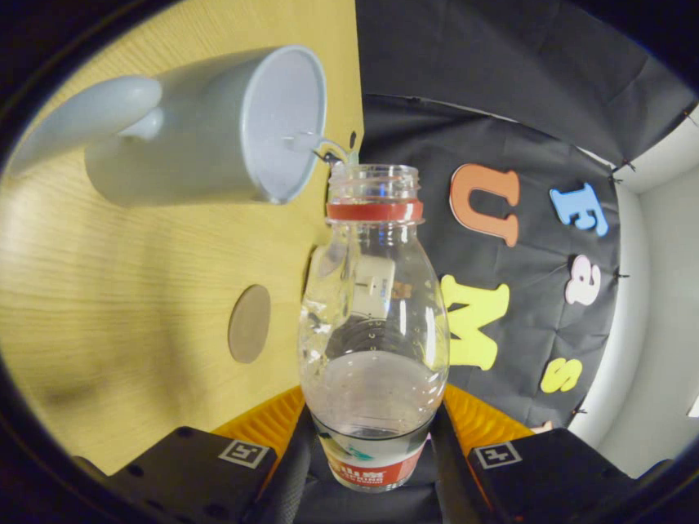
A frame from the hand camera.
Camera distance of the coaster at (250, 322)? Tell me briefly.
The coaster at (250, 322) appears at a camera distance of 0.306 m.
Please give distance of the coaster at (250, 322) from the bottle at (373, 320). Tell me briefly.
Measured in 3D, the distance from the coaster at (250, 322) to the bottle at (373, 320) is 0.262 m.
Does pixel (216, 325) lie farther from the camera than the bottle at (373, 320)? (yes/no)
yes
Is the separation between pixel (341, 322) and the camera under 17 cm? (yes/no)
yes
